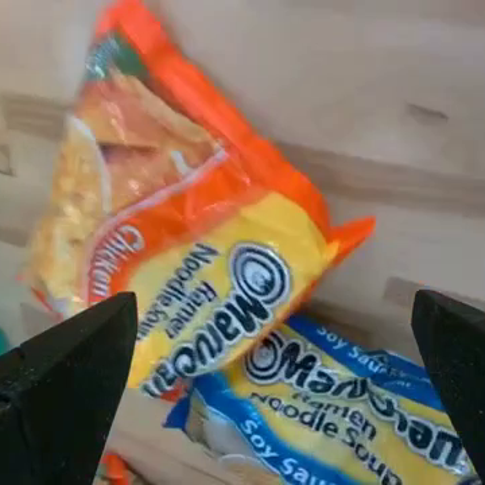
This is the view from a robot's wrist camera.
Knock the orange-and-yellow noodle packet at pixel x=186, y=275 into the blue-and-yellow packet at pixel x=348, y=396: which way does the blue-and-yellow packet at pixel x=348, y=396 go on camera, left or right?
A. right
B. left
A. right
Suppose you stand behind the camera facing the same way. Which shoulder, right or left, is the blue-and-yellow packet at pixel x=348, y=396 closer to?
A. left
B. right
B. right
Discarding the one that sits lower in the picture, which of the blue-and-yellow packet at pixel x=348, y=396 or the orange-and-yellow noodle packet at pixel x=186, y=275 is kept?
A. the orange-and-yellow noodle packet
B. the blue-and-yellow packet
A. the orange-and-yellow noodle packet
